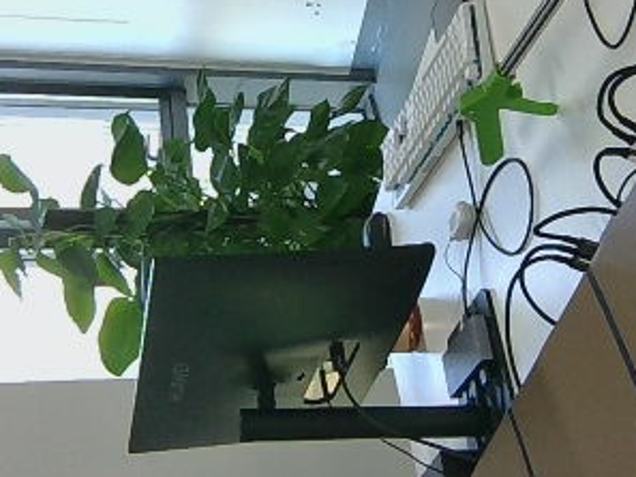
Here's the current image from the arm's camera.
Distance from camera: which is greater, the surface at (544, 146) or the surface at (450, 31)? Tell me briefly.
That's the surface at (450, 31).
Estimate the camera's range to the surface at (523, 244). Tell me briefly.
It's roughly 1.21 meters from the lens.
Could you estimate how far the surface at (384, 191) is from the camera? Tell me briefly.
The depth is 1.76 meters.
Who's closer to the camera, the surface at (581, 35) or the surface at (240, 356)? Tell me briefly.
It looks like the surface at (581, 35) is nearer.
Range to the surface at (236, 349)? Tell me briefly.
Maybe 1.20 meters.
Kindly provide the distance between the surface at (236, 349) and the surface at (544, 146). Tell me briefly.
I get 0.44 meters.
